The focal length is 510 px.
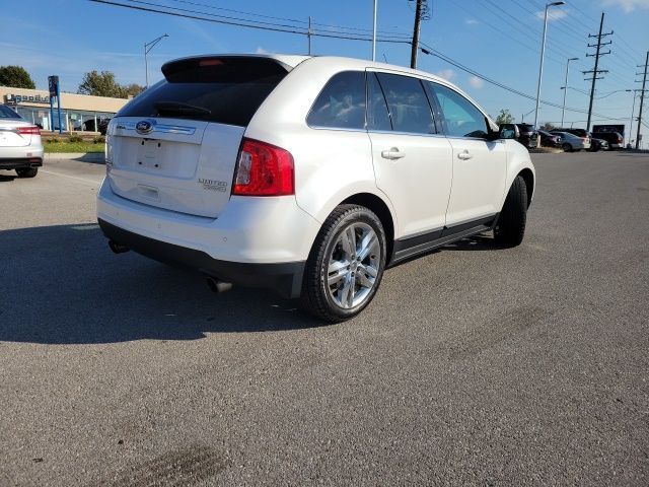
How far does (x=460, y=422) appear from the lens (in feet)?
7.98

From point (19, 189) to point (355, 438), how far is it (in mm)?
9030

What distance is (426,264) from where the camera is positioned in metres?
5.09

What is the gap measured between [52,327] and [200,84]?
185 cm

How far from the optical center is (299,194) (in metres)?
3.04

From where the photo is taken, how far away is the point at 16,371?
109 inches

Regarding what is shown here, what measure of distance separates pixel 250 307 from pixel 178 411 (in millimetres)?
1340

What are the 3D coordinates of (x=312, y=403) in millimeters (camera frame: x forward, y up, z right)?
(2566, -801, -58)

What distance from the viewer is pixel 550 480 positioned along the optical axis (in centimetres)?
206

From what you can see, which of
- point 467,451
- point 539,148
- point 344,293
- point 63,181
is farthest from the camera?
point 539,148

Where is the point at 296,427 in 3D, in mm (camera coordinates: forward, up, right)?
(2369, -852, -129)

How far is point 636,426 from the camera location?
8.00 feet

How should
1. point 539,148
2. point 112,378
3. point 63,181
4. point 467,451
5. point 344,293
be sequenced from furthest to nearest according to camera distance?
point 539,148
point 63,181
point 344,293
point 112,378
point 467,451

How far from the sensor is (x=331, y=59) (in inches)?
140

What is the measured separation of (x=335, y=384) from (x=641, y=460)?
1.43m

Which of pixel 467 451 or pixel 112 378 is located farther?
pixel 112 378

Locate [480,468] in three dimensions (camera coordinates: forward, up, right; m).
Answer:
(2.12, -0.93, 0.65)

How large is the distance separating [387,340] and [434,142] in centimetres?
176

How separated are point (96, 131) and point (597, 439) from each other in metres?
57.3

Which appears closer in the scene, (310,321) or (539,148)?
(310,321)

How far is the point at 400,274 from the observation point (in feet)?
15.5

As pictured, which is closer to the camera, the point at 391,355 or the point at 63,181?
the point at 391,355

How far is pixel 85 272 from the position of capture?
4.43 metres
